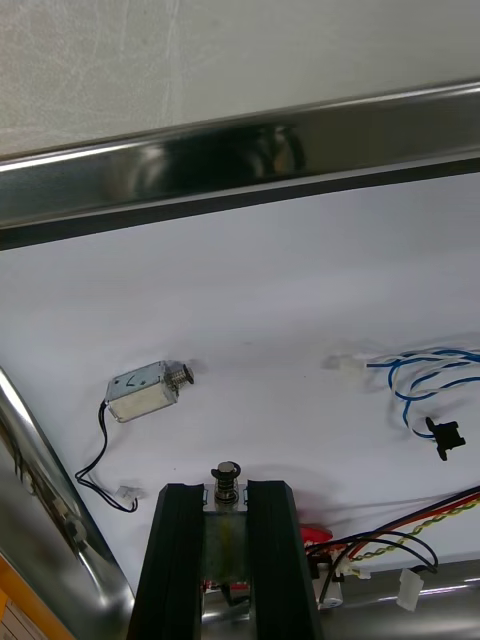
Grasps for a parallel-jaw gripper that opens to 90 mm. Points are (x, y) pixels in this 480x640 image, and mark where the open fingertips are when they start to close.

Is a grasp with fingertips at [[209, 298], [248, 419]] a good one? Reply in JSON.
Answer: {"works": false, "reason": "misses"}

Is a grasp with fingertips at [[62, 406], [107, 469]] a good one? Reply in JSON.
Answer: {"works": false, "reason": "misses"}

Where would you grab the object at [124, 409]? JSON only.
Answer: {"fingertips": [[122, 346], [176, 417]]}

